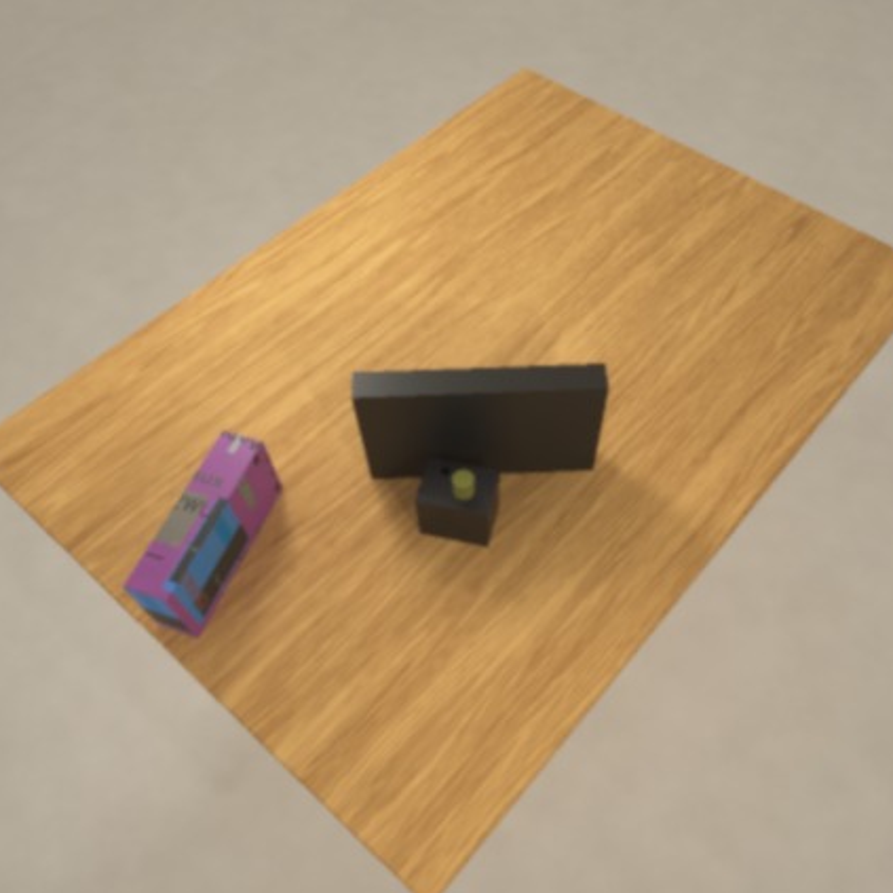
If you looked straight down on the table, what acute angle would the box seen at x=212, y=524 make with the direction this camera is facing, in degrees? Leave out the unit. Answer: 25
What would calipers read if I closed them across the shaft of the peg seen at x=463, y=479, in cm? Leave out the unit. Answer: 1.7
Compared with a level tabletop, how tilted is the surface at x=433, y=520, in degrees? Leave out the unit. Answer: 90
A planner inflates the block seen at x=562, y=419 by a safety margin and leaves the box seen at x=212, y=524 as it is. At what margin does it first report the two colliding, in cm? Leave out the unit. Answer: 7.9
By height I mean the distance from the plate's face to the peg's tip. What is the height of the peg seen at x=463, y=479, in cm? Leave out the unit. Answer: 1.8
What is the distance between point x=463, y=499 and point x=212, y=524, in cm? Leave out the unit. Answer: 19.6
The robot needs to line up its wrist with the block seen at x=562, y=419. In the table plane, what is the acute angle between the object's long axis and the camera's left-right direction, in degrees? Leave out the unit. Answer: 1
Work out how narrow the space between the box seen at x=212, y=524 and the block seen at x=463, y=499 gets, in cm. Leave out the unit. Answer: 13.2
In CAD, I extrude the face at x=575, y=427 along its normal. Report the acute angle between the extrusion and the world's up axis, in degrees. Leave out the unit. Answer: 90
